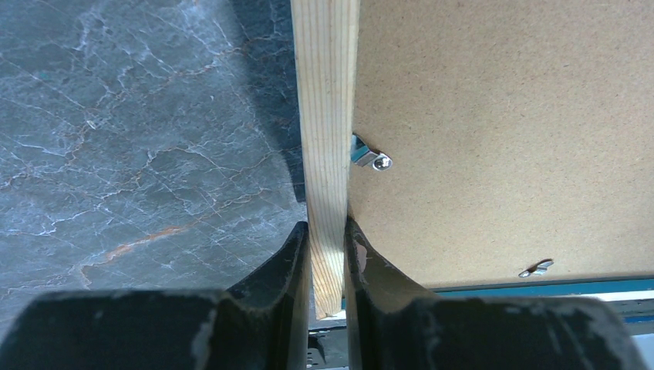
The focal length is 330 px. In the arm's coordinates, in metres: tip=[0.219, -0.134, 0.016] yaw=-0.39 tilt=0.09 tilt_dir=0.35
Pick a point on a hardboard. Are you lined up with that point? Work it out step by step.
Hardboard: at (505, 109)
Where the gripper would land: (327, 227)
Offset right in the picture ≈ 0.060 m
Offset up in the picture ≈ 0.058 m
Picture right, in the arm's axes = (cos(yaw), sin(yaw)) = (cos(-0.39), sin(-0.39)) = (0.925, -0.380)
Picture up, in the arm's axes = (-sin(yaw), cos(yaw)) = (0.380, 0.925)
Move = offset right · picture right + offset up · picture up = 0.060 · (0.925, -0.380) + 0.058 · (0.380, 0.925) = (0.078, 0.031) m
Goal = tip + move = (0.219, -0.134) + (0.078, 0.031) = (0.297, -0.103) m
Distance to move = √(0.078² + 0.031²) = 0.084 m
Lined up (within 0.02 m)? 0.084 ≥ 0.02, so no
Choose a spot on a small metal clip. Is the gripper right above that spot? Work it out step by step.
Small metal clip: at (539, 269)
Where the gripper would land: (327, 227)
Offset right in the picture ≈ 0.127 m
Offset up in the picture ≈ -0.059 m
Picture right, in the arm's axes = (cos(yaw), sin(yaw)) = (cos(-0.39), sin(-0.39)) = (0.925, -0.380)
Picture up, in the arm's axes = (-sin(yaw), cos(yaw)) = (0.380, 0.925)
Move = offset right · picture right + offset up · picture up = 0.127 · (0.925, -0.380) + (-0.059) · (0.380, 0.925) = (0.095, -0.103) m
Goal = tip + move = (0.219, -0.134) + (0.095, -0.103) = (0.314, -0.237) m
Distance to move = √(0.095² + (-0.103)²) = 0.140 m
Lined up (within 0.02 m)? 0.140 ≥ 0.02, so no
